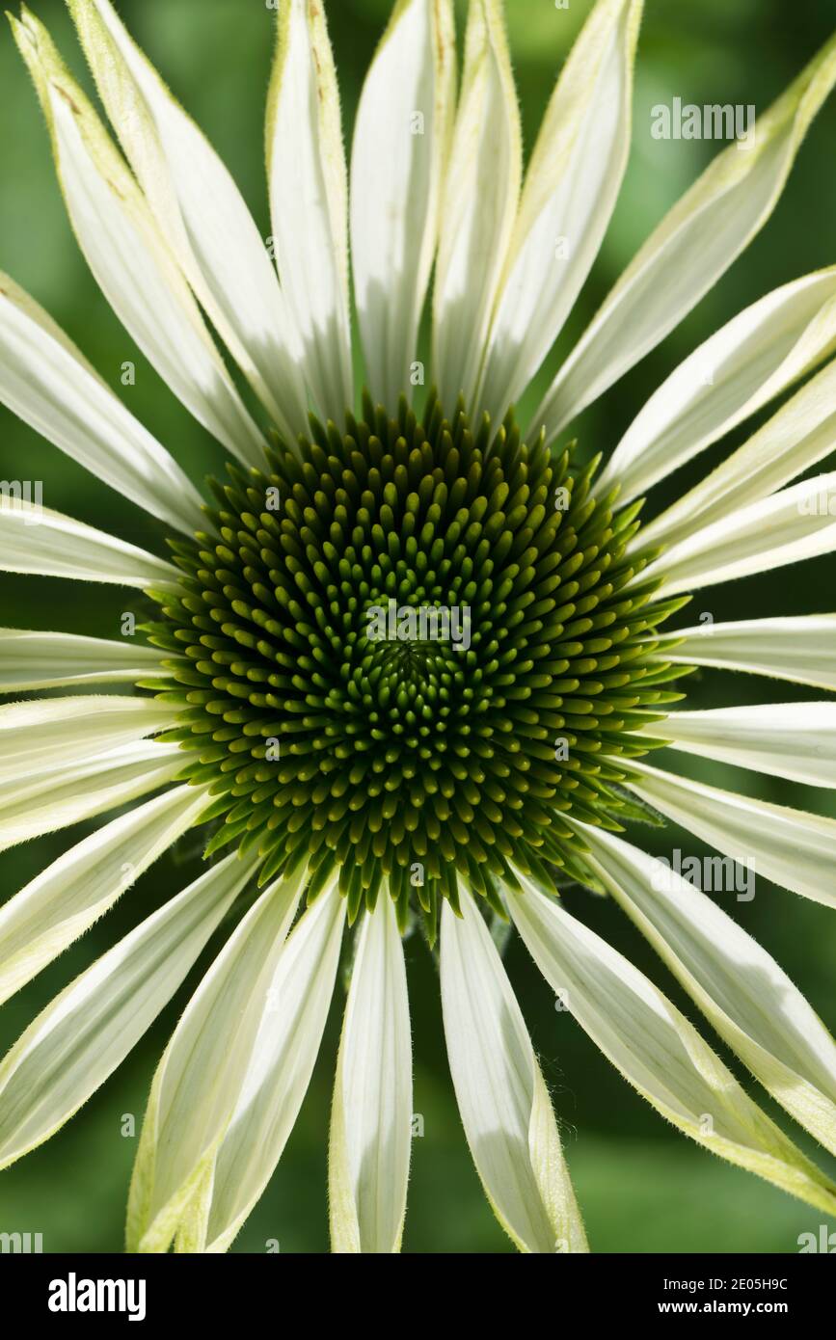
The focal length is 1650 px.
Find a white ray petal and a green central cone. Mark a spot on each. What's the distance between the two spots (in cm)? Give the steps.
White ray petal: pixel (131, 253), depth ≈ 10.3 cm
Green central cone: pixel (430, 698), depth ≈ 10.8 cm
Offset across the image ≈ 3.4 cm
Depth offset = 10.8 - 10.3 = 0.5 cm
Straight-line distance = √(offset across the image² + depth offset²) = √(3.4² + 0.5²) = 3.4 cm
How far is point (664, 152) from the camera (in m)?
0.115
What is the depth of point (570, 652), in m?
0.108
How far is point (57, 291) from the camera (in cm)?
11.8
